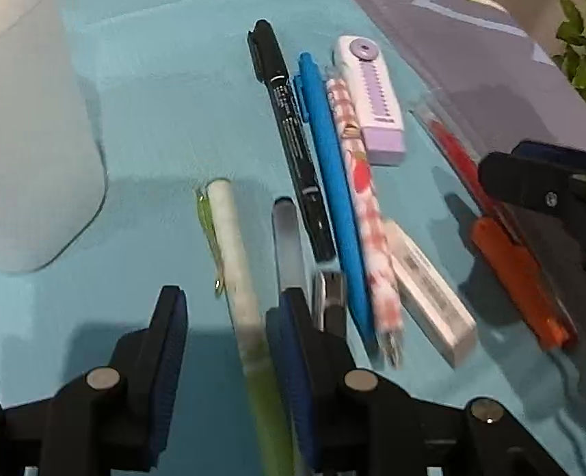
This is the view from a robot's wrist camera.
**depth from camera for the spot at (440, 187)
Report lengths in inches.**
7 inches.

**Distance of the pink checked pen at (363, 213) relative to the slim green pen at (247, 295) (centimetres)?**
5 centimetres.

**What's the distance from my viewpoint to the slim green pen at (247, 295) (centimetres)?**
15 centimetres.

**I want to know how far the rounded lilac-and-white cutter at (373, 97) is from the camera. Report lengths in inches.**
7 inches.

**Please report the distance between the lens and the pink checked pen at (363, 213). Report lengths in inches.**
6 inches.

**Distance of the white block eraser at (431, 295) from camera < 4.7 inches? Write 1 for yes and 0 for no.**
0

